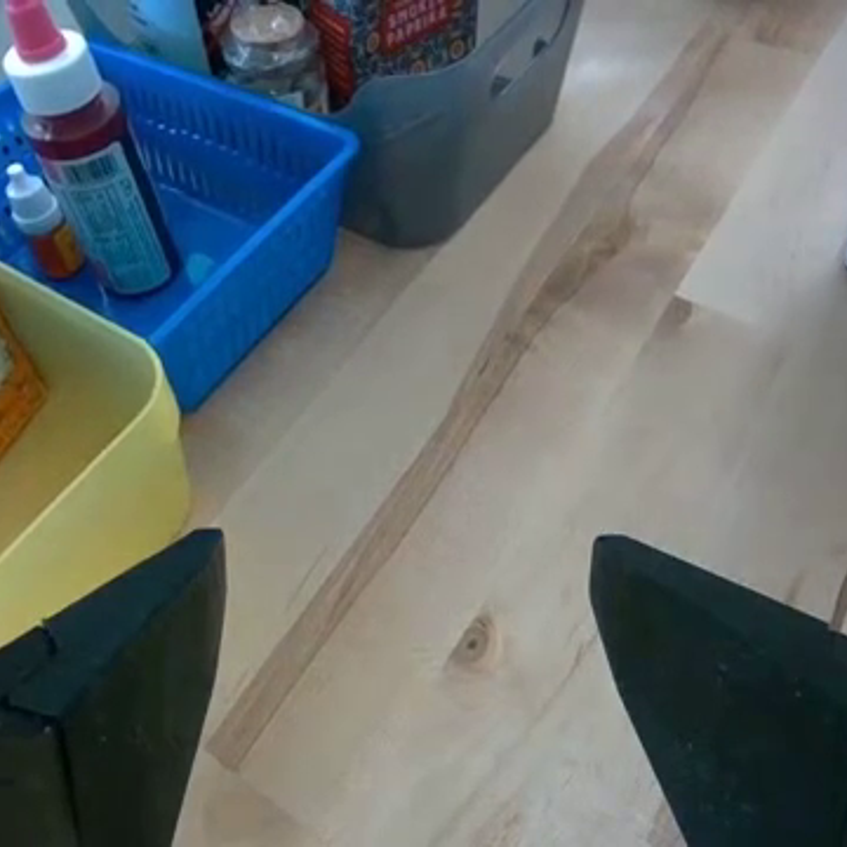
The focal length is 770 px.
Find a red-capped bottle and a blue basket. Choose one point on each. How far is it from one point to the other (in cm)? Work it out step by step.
Red-capped bottle: pixel (76, 125), depth ≈ 24.7 cm
Blue basket: pixel (248, 161), depth ≈ 29.8 cm
Offset in the image plane ≈ 5.0 cm
Depth offset = 29.8 − 24.7 = 5.1 cm
Total distance = √(offset in the image plane² + depth offset²) = √(5.0² + 5.1²) = 7.1 cm
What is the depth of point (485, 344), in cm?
28.1
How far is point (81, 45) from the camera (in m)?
0.237
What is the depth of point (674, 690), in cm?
8.5
